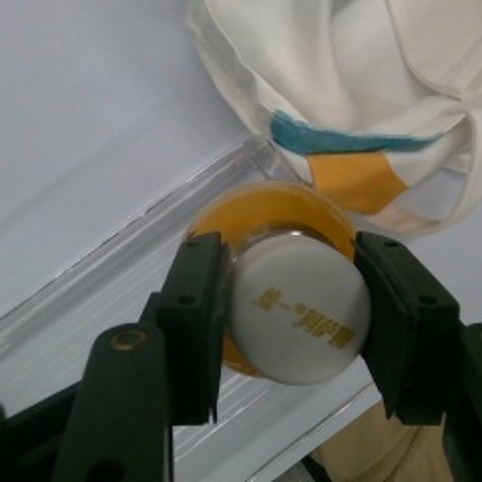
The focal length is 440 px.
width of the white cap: 2.9cm
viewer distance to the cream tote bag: 31.4cm
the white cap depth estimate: 9.0cm
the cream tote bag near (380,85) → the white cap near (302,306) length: 27.1cm
